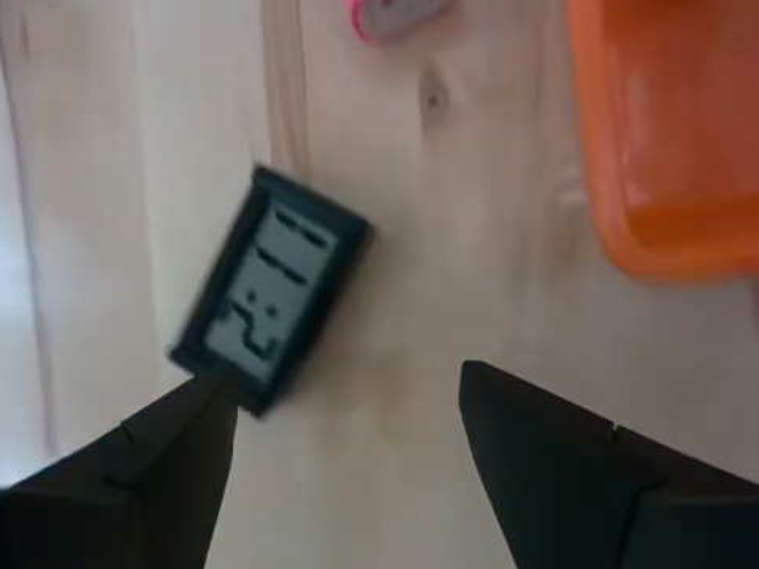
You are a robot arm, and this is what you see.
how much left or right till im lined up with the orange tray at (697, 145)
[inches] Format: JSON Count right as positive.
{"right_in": 3.1}
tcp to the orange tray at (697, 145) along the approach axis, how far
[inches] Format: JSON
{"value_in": 1.0}
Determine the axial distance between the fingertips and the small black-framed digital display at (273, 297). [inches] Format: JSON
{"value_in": 1.3}
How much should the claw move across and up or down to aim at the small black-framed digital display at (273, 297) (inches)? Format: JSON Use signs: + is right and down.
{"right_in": -0.7, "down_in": -0.2}
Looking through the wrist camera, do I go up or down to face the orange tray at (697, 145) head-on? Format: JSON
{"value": "up"}
